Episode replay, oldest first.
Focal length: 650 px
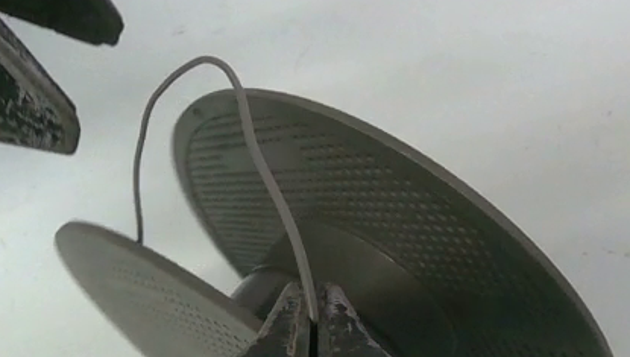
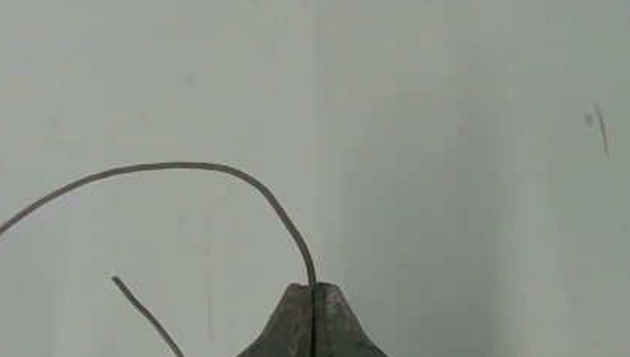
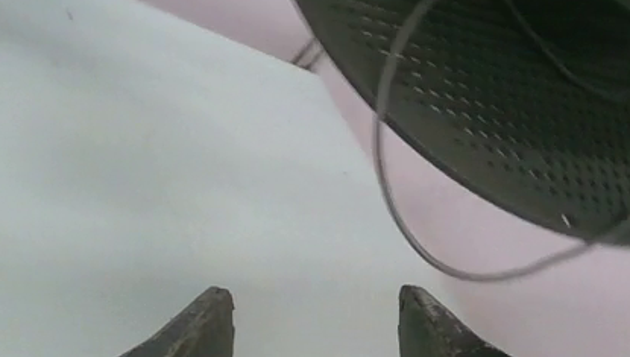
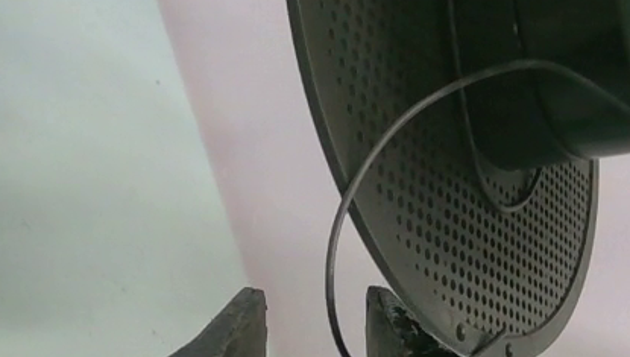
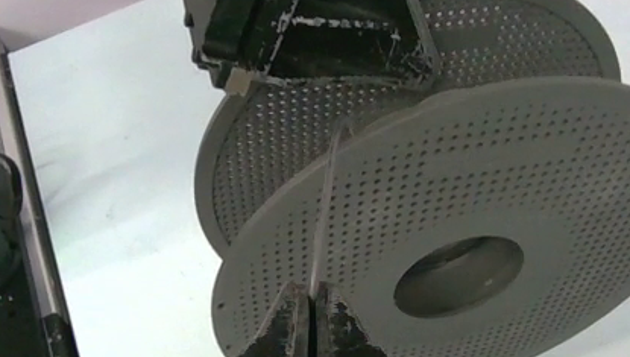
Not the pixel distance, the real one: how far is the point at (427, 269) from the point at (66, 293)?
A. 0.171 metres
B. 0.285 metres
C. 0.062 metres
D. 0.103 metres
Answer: B
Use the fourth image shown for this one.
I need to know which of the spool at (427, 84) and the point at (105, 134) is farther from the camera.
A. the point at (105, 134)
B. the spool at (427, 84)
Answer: A
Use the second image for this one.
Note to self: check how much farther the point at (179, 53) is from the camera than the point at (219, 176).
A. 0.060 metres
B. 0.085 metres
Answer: A
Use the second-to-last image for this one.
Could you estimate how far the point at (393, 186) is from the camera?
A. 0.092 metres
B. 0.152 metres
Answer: B
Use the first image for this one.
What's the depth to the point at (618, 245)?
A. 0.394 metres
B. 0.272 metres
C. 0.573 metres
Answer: A
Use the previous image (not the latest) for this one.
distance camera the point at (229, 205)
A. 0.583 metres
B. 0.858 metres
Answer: B
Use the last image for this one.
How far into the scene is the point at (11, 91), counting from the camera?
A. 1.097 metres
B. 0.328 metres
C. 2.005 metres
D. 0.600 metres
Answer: D
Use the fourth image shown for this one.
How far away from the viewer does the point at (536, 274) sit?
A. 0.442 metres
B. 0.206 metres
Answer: B
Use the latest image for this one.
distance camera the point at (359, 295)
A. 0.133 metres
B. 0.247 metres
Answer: B
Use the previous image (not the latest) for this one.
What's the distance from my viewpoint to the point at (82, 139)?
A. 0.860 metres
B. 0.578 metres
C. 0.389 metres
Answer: B
